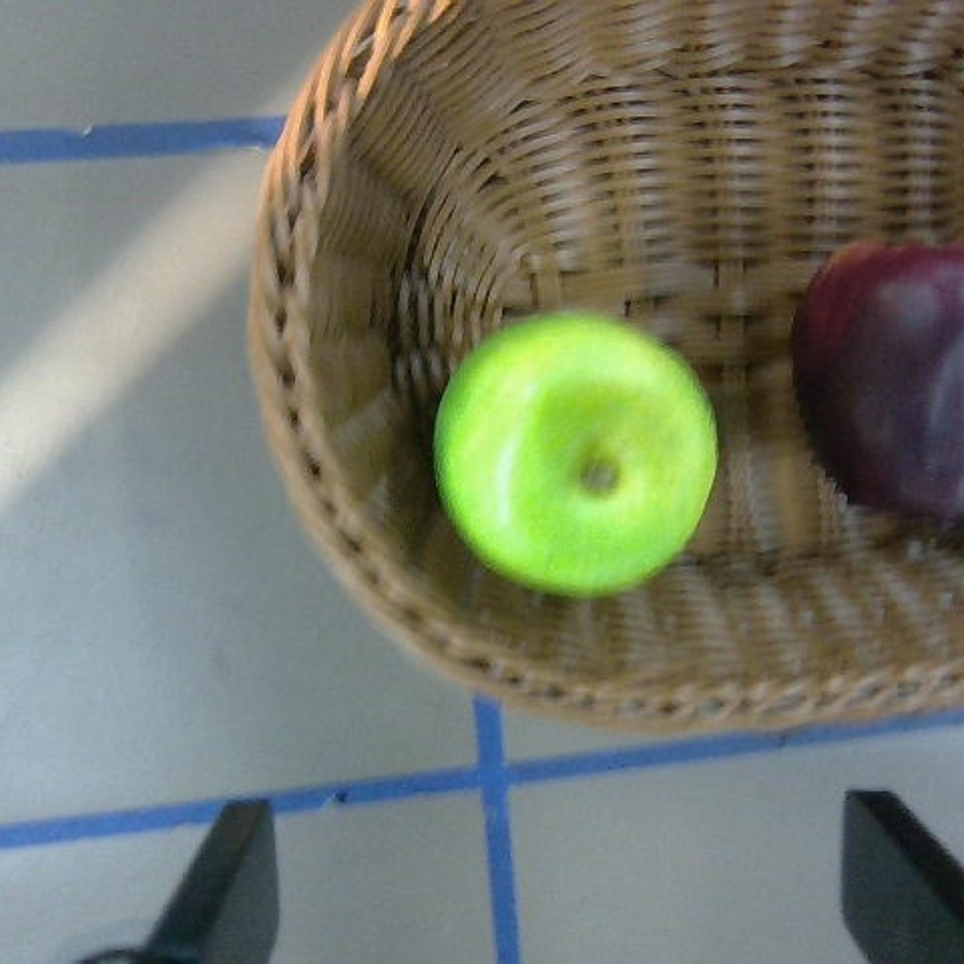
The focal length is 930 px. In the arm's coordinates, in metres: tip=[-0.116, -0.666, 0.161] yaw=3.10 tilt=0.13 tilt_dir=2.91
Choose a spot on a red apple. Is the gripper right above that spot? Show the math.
Red apple: pixel (928, 350)
Where the gripper would land: (477, 633)
Offset right in the image ≈ 0.128 m
Offset up in the image ≈ 0.077 m
Image right, in the arm's axes = (cos(yaw), sin(yaw)) = (cos(3.10), sin(3.10)) = (-0.999, 0.042)
Image up, in the arm's axes = (-sin(yaw), cos(yaw)) = (-0.042, -0.999)
Move = offset right × image right + offset up × image up = 0.128 × (-0.999, 0.042) + 0.077 × (-0.042, -0.999) = (-0.131, -0.072) m
New position = tip + move = (-0.116, -0.666) + (-0.131, -0.072) = (-0.247, -0.738) m
Distance to move = √((-0.131)² + (-0.072)²) = 0.149 m
Lined up (within 0.02 m)? 0.149 ≥ 0.02, so no
